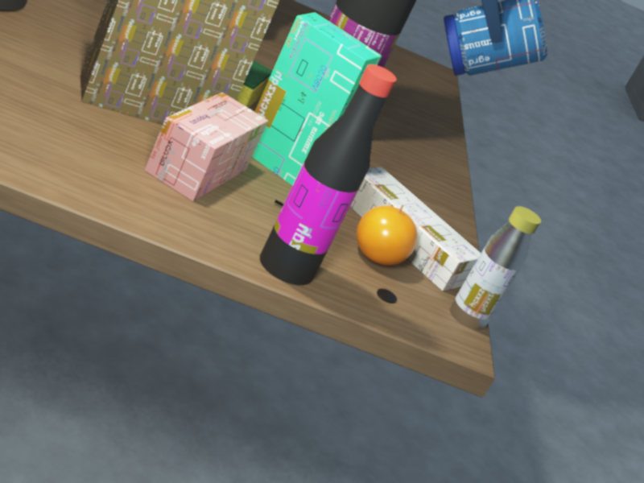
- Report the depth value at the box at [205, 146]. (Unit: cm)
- 127 centimeters
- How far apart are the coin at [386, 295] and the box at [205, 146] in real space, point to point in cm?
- 24 centimeters
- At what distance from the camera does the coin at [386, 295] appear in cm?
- 130 centimeters
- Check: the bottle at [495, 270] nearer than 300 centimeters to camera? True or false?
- True
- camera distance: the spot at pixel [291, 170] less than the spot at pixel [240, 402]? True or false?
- True
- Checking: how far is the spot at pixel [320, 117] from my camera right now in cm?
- 139 centimeters
